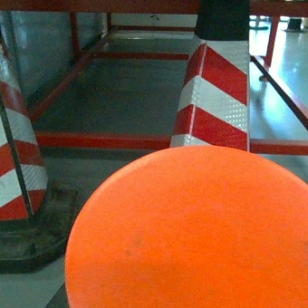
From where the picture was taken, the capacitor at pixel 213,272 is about 6.0 centimetres away.
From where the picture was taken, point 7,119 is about 79.4 centimetres away.
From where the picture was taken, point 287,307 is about 6.0 centimetres away.
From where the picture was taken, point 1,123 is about 79.1 centimetres away.
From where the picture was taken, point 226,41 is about 77.7 centimetres away.
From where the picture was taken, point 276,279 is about 6.0 centimetres away.
